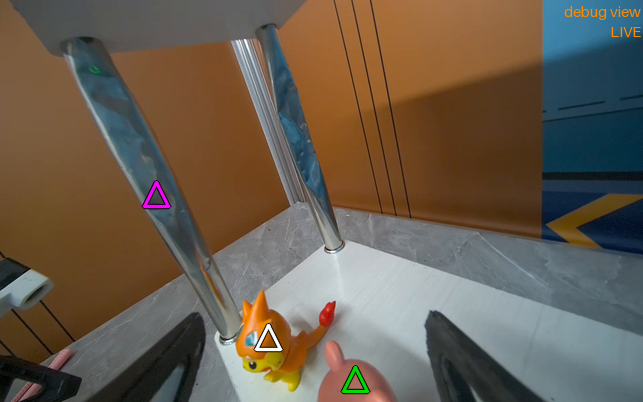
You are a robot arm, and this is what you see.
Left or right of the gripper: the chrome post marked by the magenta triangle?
left
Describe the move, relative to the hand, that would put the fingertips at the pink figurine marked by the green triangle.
right: 21 millimetres, down: 34 millimetres, back: 4 millimetres
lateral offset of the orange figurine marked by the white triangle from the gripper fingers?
left: 30 millimetres
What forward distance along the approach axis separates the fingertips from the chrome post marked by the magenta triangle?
113 millimetres
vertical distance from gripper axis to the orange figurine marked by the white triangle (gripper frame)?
down: 66 millimetres
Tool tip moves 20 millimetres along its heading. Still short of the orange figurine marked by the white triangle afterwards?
yes
